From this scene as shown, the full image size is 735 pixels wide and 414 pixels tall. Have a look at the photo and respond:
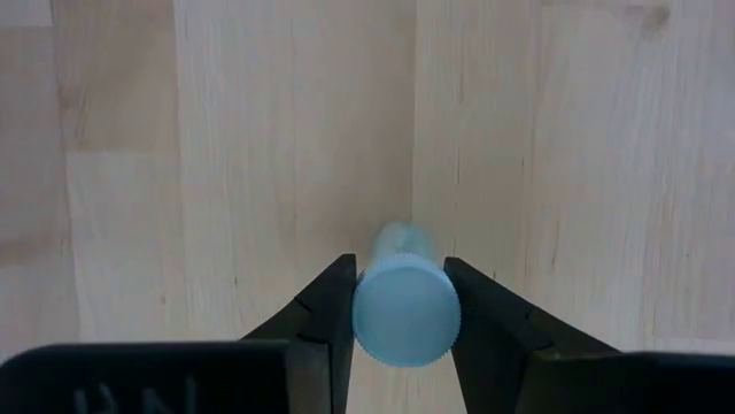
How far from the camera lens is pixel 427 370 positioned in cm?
15.6

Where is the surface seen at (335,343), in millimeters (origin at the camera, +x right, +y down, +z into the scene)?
(-6, 22, 60)

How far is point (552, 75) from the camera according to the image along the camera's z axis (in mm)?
140

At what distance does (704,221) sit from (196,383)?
186 millimetres

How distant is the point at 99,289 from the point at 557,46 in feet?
0.683

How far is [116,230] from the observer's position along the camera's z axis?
15.1 cm

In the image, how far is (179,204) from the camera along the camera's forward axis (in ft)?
0.490

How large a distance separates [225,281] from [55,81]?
0.103m

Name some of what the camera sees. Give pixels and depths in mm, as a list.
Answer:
- small bottle (402, 309): 86 mm

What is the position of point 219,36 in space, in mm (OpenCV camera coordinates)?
(-58, -67, 141)

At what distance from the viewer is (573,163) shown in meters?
0.144

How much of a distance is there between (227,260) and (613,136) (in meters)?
0.161

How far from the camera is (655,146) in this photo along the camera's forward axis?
0.468 ft

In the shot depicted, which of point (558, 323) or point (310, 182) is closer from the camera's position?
point (558, 323)

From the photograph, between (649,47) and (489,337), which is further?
(649,47)

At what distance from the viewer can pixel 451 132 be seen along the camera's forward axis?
5.66 inches

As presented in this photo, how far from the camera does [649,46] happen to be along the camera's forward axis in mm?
138
